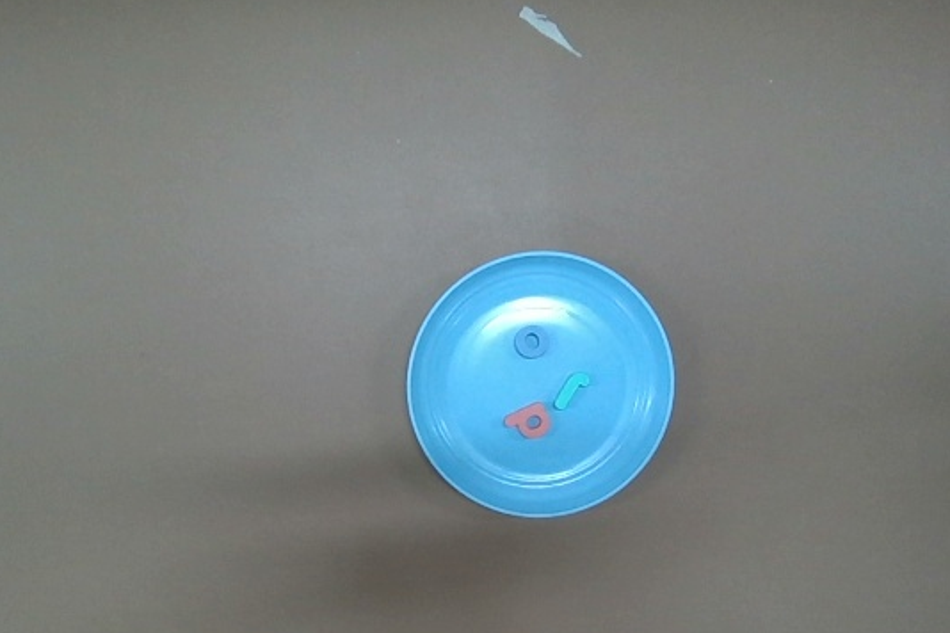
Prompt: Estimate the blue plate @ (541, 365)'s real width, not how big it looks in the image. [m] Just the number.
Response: 0.197

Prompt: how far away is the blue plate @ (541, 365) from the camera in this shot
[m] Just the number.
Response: 0.525

